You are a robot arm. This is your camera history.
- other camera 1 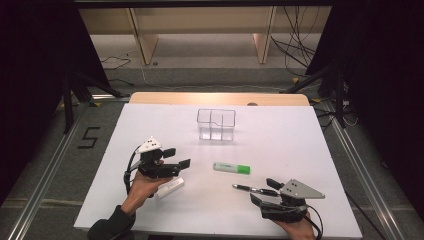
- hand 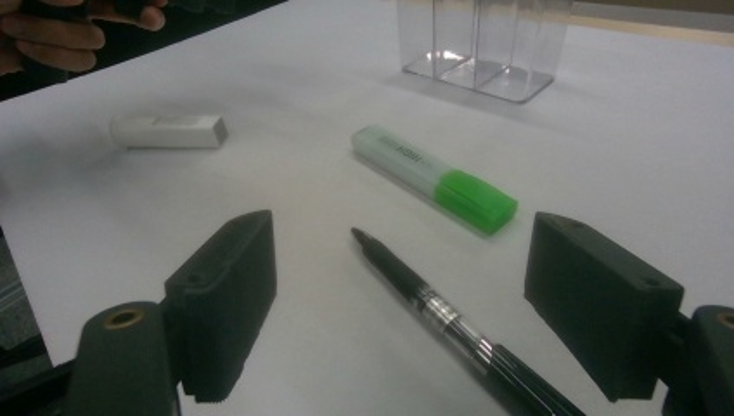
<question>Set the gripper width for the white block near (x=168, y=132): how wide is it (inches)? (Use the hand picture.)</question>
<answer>about 1.0 inches</answer>
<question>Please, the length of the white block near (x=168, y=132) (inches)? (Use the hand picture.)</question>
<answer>about 3.7 inches</answer>
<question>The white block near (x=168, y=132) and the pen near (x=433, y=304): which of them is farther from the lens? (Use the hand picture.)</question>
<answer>the white block</answer>
